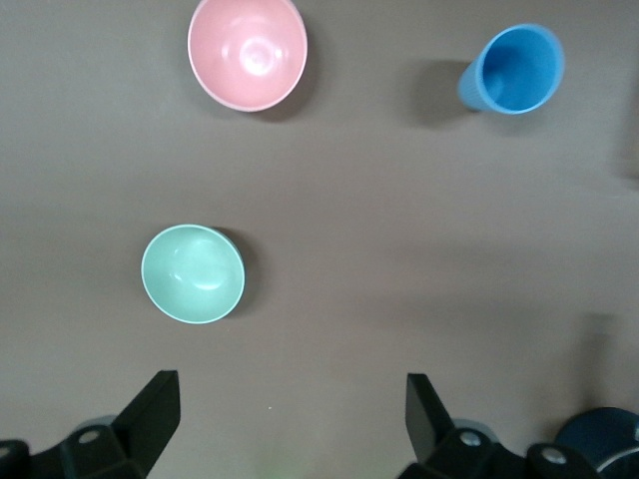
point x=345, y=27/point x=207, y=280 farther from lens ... point x=207, y=280
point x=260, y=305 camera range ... 0.563 metres
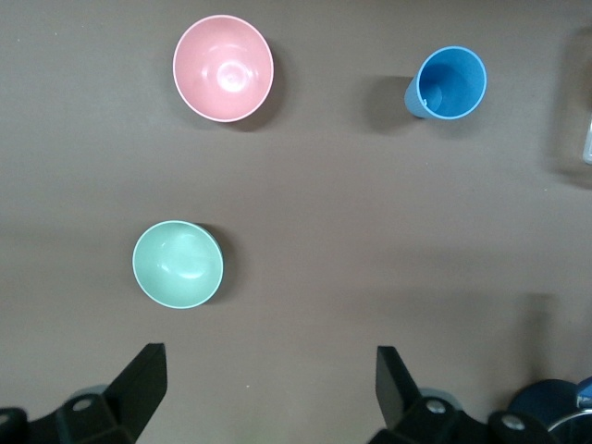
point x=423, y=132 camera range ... 0.534 metres
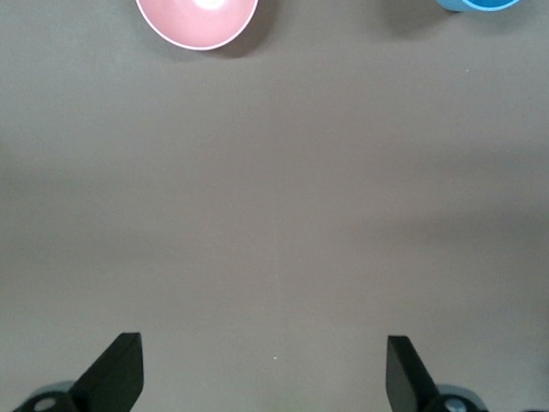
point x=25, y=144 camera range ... 0.561 metres
